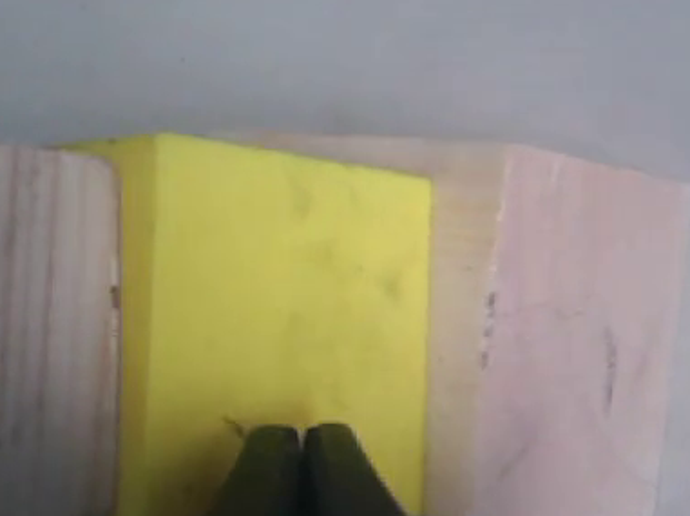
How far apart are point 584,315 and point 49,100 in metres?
0.29

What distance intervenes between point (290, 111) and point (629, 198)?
0.450ft

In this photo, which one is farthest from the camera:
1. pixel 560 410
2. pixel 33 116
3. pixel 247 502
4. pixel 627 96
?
pixel 33 116

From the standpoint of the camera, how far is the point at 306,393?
0.438ft

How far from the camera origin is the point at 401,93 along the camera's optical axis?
25.8cm

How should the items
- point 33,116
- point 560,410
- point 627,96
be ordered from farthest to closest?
point 33,116
point 627,96
point 560,410

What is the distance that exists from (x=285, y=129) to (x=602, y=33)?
4.25 inches

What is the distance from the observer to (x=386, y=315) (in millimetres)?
145

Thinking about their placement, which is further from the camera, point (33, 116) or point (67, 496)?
point (33, 116)

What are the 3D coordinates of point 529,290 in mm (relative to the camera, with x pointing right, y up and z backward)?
(31, -5, -153)

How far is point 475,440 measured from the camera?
148 millimetres

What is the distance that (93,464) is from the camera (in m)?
0.12

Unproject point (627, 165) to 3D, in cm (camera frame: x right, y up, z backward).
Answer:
(6.6, 2.2, -21.4)

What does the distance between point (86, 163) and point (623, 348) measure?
119mm

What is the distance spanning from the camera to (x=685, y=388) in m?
0.20

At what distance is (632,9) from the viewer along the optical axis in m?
0.21

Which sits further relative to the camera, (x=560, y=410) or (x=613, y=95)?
(x=613, y=95)

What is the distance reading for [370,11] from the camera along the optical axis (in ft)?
0.87

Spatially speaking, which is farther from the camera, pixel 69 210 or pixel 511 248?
pixel 511 248

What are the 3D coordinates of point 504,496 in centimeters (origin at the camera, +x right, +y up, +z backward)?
(2.7, -4.1, -15.6)

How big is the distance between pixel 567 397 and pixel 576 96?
8.6cm

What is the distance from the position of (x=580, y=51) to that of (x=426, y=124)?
0.156ft

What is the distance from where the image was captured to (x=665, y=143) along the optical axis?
208 mm
